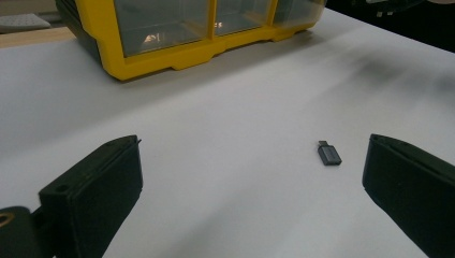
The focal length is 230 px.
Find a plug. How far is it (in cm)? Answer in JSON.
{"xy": [328, 155], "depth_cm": 20.4}
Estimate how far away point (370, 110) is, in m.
0.28
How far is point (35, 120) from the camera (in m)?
0.20
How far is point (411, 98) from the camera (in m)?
0.31
